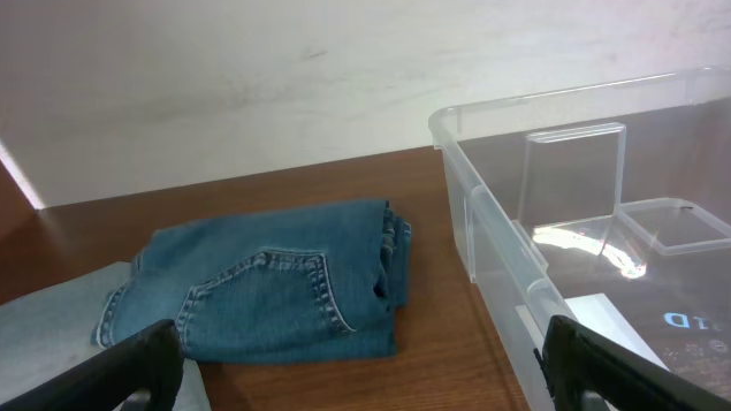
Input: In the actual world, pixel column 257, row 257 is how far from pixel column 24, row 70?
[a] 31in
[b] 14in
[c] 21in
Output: c
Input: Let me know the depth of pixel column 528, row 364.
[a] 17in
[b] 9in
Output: b
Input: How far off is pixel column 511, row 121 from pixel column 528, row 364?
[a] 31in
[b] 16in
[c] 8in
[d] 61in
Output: c
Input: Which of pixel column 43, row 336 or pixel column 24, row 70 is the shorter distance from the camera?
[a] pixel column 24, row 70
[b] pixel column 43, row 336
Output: b
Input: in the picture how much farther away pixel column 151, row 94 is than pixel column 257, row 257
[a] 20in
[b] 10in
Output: b
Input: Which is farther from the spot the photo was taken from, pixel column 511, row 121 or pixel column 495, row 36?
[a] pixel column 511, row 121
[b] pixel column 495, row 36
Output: b
